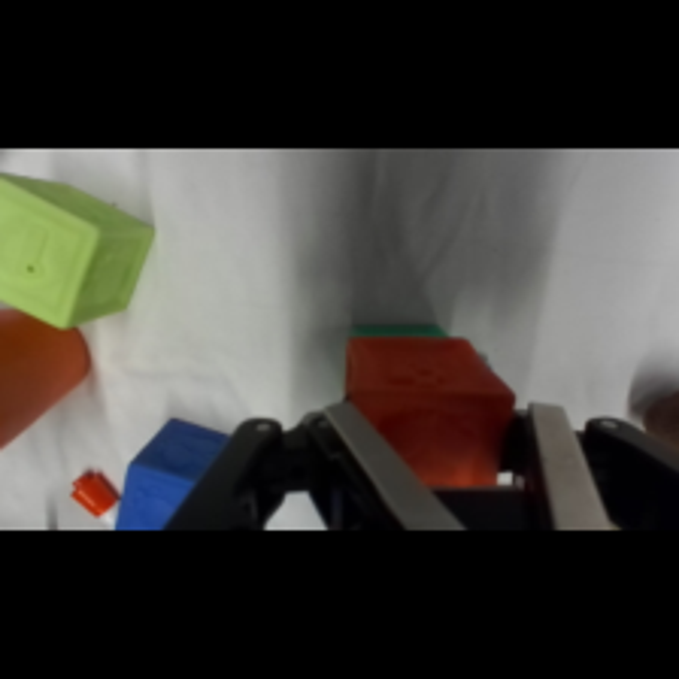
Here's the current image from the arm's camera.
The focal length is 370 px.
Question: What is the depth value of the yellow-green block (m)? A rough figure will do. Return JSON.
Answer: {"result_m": 0.17}

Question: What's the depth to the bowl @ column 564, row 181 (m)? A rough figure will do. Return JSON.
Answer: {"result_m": null}

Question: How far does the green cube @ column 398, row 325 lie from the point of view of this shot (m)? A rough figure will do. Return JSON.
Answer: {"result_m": 0.22}

